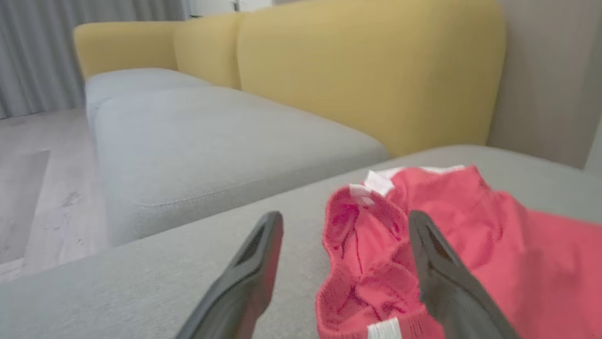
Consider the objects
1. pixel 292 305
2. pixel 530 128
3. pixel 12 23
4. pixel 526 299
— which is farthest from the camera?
pixel 12 23

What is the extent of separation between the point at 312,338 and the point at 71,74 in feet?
11.681

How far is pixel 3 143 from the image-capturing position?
2.121 metres

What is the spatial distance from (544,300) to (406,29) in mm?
658

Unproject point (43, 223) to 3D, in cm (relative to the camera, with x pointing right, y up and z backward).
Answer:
(-87.4, -18.8, -115.6)

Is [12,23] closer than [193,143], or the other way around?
[193,143]

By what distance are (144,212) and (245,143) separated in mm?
237

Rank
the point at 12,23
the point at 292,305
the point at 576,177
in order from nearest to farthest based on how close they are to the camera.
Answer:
1. the point at 292,305
2. the point at 576,177
3. the point at 12,23

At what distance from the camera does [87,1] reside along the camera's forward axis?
2934mm

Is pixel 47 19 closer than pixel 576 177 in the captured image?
No

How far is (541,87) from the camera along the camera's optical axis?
28.89 inches

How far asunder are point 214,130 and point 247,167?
0.195 metres

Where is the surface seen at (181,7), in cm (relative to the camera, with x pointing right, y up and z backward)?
(-112.8, 154.0, -328.9)

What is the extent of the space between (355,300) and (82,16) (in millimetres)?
3582

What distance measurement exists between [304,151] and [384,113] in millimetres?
262

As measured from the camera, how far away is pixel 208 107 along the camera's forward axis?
38.23 inches

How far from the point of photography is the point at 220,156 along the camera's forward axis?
0.620 meters

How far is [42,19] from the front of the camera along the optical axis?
2827 millimetres

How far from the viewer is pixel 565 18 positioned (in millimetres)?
666

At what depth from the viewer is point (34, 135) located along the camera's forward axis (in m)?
2.235

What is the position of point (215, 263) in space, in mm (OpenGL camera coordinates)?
(-75, -83, -284)

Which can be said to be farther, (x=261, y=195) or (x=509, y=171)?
(x=261, y=195)

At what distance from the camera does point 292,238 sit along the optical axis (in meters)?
0.308
